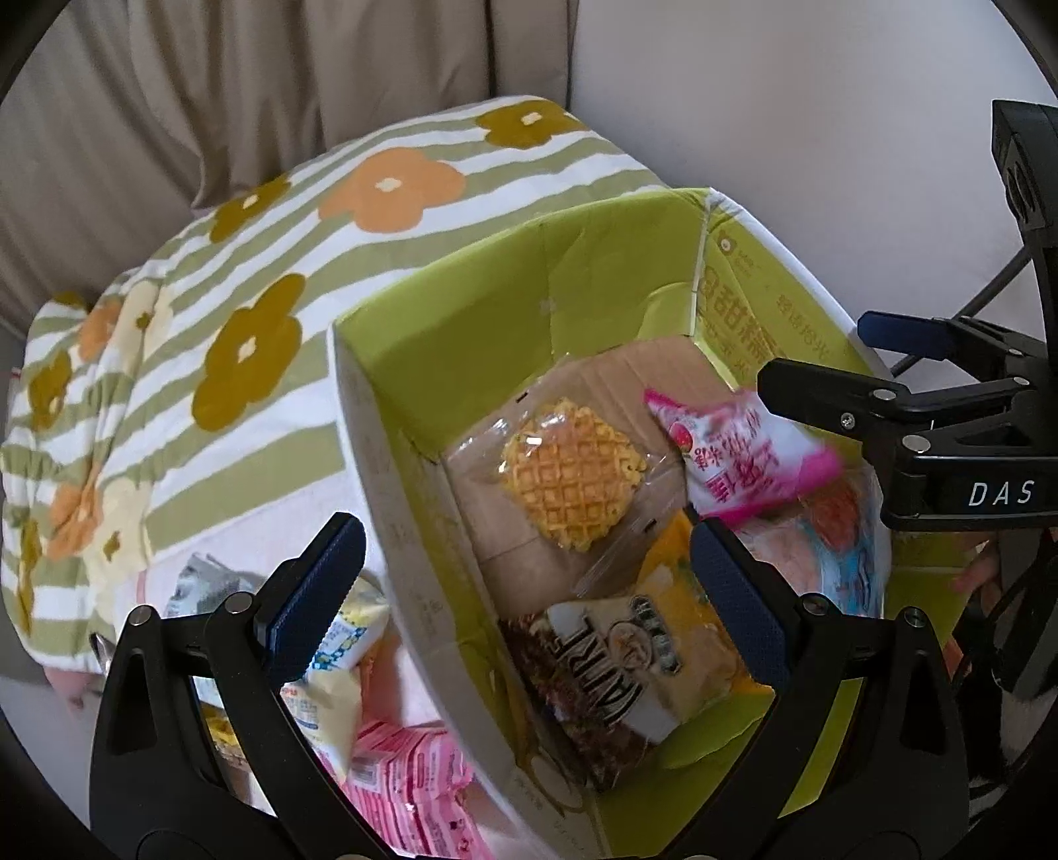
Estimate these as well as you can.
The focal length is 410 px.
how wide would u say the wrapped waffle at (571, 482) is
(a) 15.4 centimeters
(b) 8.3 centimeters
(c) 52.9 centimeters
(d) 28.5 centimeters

(b)

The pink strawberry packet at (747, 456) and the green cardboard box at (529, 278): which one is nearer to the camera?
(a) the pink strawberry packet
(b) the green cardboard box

(a)

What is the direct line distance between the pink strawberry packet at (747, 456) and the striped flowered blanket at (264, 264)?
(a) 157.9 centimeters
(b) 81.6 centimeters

(b)

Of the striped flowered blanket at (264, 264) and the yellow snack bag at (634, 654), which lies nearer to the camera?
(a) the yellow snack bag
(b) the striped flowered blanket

(a)

